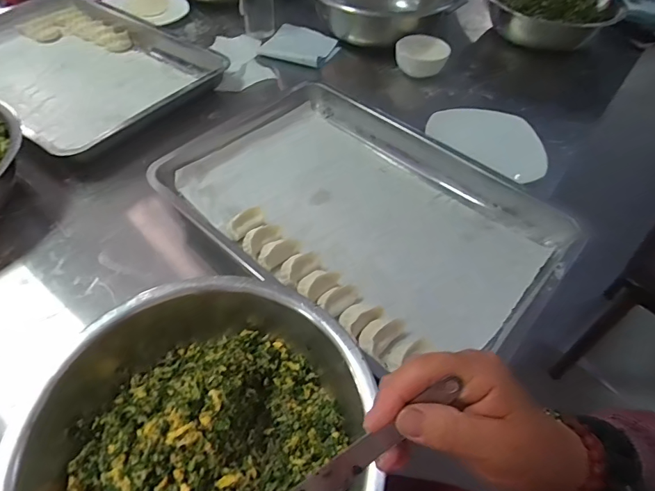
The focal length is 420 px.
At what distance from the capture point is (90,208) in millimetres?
583

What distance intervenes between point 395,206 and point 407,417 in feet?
1.331

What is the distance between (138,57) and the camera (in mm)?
840

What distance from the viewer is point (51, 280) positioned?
0.510m

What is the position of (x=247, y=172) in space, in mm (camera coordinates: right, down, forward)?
(-122, -111, 642)

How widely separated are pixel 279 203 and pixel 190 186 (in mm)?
127

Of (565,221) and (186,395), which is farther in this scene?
(565,221)

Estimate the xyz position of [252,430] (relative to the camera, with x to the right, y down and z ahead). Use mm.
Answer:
(-67, 164, 374)

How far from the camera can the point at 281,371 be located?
0.421m

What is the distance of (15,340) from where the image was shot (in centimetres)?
45.9

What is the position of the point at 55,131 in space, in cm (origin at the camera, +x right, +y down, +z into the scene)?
(-44.1, -18.5, 68.2)

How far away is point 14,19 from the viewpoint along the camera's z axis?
0.901 meters

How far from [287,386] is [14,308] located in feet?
1.103

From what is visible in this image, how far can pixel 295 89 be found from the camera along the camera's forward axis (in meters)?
0.719

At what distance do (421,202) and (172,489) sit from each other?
468 millimetres

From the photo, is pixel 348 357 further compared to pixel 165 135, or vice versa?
pixel 165 135

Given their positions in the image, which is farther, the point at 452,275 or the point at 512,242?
the point at 512,242

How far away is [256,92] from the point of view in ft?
2.579

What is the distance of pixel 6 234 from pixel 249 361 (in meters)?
0.399

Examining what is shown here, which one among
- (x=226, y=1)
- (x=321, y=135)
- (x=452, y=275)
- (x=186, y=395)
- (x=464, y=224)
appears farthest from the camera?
(x=226, y=1)

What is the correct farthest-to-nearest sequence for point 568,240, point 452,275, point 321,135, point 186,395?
point 321,135, point 568,240, point 452,275, point 186,395

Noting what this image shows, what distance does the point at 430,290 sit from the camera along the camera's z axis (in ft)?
1.620

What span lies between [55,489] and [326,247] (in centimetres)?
36.5
